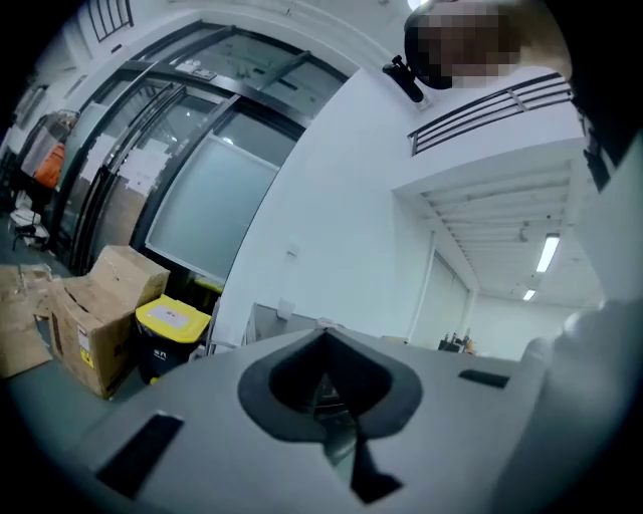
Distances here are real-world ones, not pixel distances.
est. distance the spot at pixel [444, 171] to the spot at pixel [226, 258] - 205 centimetres
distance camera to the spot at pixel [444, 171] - 103 centimetres
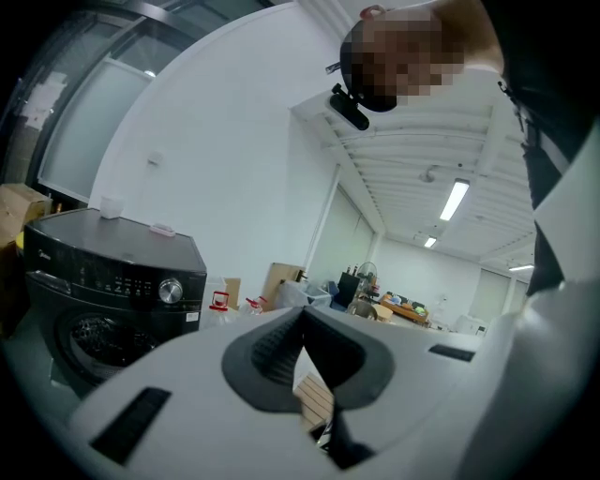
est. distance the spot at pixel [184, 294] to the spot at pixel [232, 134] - 116 centimetres
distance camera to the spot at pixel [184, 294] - 30 centimetres
